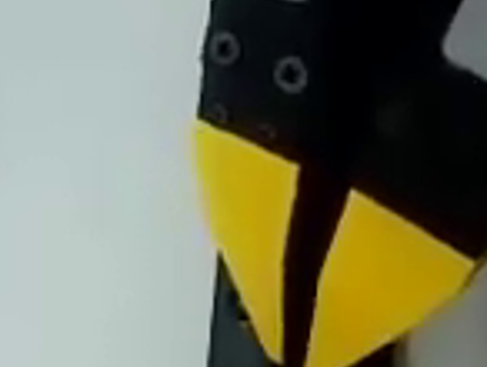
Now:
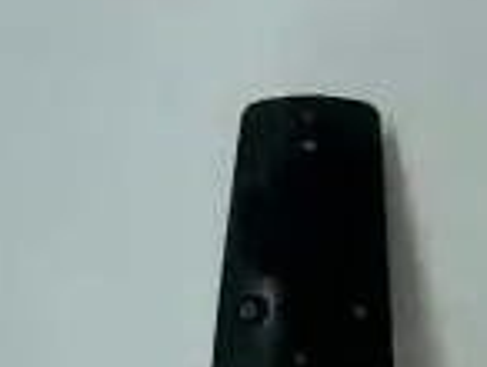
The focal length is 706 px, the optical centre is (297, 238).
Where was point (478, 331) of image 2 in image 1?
out of view
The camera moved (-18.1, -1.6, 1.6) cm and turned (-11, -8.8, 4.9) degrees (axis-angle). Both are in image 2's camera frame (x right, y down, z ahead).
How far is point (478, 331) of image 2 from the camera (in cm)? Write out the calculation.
In image 1: out of view, so can't triangulate
Depth ≈ 17.1 cm
